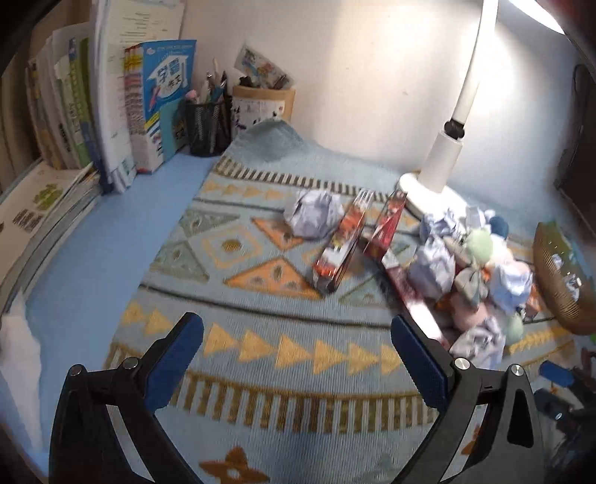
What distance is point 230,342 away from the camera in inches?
5.92

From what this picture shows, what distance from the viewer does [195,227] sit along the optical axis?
22.6cm

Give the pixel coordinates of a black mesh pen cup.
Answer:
(207, 127)

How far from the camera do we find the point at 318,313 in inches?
7.01

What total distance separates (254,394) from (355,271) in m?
0.141

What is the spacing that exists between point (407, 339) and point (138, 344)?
0.181 m

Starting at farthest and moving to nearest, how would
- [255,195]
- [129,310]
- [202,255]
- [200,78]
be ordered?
[200,78] > [255,195] > [202,255] > [129,310]

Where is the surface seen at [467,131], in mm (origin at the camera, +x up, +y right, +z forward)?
(217, 330, 316)

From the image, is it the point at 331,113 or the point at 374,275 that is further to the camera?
the point at 331,113

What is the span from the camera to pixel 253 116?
28.6 cm

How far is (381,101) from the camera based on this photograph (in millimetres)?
321

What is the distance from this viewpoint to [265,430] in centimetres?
10.9

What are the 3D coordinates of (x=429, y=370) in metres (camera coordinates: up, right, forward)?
(-0.048, 0.049, 0.066)

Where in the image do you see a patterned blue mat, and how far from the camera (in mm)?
(261, 350), 150 mm

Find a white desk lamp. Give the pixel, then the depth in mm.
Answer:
[445, 157], 287 mm

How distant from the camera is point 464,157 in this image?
354 millimetres

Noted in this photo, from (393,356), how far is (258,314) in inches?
4.50

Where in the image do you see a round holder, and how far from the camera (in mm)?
(263,103), 272 mm

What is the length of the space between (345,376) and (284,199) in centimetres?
21.0

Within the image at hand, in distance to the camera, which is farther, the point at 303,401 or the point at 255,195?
the point at 255,195

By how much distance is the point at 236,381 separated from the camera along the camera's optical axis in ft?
0.429
